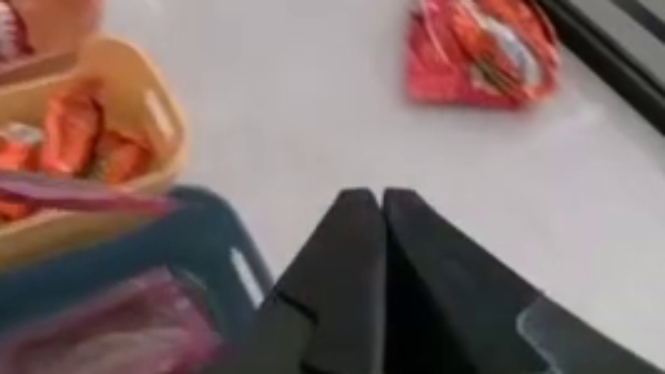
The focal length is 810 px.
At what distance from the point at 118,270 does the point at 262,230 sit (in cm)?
8.2

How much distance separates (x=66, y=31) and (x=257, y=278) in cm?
24.0

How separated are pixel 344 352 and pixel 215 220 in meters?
0.317

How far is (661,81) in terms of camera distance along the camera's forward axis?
1.769 ft

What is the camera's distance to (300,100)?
503mm

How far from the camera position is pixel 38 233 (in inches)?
14.09

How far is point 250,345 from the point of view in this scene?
0.067 m

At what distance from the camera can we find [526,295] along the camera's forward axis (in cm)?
7.7

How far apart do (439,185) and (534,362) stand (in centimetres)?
41.4

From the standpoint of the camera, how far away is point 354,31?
1.808ft

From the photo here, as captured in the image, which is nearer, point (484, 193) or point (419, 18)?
point (484, 193)

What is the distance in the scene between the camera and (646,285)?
0.454m

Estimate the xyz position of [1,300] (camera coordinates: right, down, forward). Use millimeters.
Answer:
(-149, 50, 368)

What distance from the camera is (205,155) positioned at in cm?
46.7

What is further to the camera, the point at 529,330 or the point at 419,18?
the point at 419,18

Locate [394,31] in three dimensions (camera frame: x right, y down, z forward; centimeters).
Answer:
(4.3, -10.8, 55.9)

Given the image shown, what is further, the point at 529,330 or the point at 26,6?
the point at 26,6

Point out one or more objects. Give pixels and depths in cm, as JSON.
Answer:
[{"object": "yellow tray", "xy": [31, 133], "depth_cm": 41.9}, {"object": "grey tray", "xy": [58, 332], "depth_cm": 37.5}]
